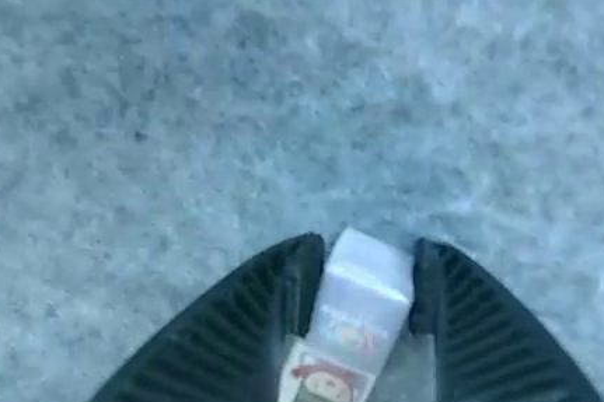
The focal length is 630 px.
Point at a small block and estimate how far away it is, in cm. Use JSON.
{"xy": [344, 349], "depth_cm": 11.7}
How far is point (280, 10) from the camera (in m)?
0.124
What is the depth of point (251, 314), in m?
0.101
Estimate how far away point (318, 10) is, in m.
0.122
